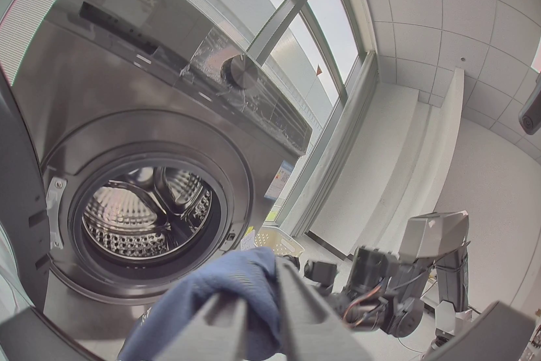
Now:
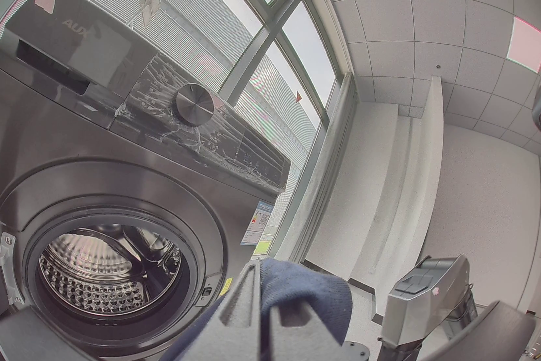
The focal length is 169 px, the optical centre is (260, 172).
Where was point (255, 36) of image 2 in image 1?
[279, 7]
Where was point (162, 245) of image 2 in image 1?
[185, 200]
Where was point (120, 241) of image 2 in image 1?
[150, 194]
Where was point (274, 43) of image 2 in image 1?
[298, 15]
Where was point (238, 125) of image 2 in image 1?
[274, 92]
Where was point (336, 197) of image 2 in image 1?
[345, 174]
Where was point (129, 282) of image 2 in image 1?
[154, 233]
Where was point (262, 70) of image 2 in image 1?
[282, 41]
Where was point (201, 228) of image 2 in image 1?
[235, 178]
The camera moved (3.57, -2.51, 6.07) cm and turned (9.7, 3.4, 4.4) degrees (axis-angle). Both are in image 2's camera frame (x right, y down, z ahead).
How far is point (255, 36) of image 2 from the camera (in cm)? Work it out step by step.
Match in image 1: (279, 7)
Lens distortion: too large to triangulate
Depth by eye: about 112.5 cm
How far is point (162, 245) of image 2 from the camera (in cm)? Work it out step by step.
Match in image 1: (185, 200)
Lens distortion: too large to triangulate
Depth by eye: about 52.9 cm
